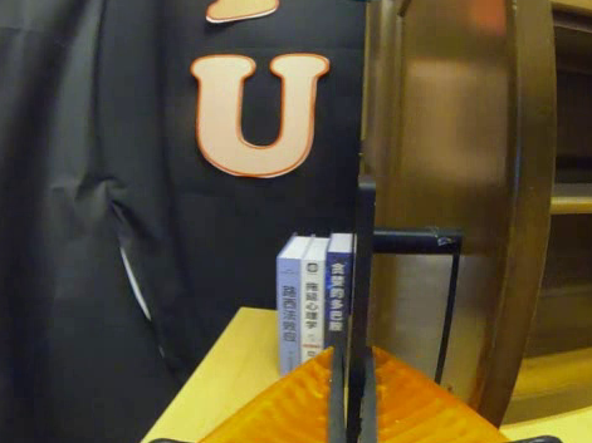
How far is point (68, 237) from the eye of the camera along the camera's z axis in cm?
77.8

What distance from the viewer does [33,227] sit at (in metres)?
0.693

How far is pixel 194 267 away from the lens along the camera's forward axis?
0.997 m

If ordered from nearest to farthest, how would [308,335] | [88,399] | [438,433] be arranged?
1. [438,433]
2. [308,335]
3. [88,399]

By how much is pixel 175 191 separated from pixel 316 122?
388 millimetres

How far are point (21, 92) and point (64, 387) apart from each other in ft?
2.278

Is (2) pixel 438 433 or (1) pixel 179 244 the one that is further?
(1) pixel 179 244

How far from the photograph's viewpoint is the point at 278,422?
9.5 centimetres

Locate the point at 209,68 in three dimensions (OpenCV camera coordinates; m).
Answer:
(-0.209, -0.386, 0.842)

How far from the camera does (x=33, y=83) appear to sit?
64.9cm

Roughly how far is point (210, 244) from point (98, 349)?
1.353ft

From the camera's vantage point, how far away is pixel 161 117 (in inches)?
35.35

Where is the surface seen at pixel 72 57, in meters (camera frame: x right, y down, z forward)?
(-0.526, -0.387, 0.740)

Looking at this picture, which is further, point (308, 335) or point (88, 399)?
point (88, 399)

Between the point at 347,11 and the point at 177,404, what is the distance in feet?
2.987

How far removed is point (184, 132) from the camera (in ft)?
2.944

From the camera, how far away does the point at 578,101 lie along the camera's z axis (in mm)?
592

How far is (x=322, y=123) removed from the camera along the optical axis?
84.4 cm

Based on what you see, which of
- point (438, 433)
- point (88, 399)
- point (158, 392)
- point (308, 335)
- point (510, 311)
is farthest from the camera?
point (158, 392)

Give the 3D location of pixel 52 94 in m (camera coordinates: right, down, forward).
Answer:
(-0.536, -0.273, 0.710)

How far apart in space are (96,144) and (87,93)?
136 mm

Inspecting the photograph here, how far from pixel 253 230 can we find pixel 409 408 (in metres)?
0.857

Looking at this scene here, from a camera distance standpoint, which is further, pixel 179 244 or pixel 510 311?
pixel 179 244
